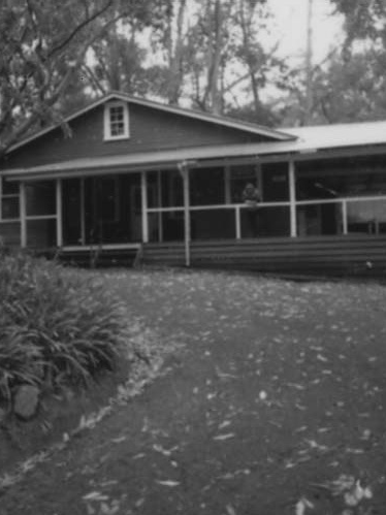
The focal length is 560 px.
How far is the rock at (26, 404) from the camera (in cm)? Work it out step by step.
Edge pixels: (26, 384), (26, 419)
Actual span ~ 28.9 cm
Apparent span = 419 - 384 = 35 px
Depth = focal length * actual span / apparent span = 560 * 28.9 / 35 = 462.4 cm
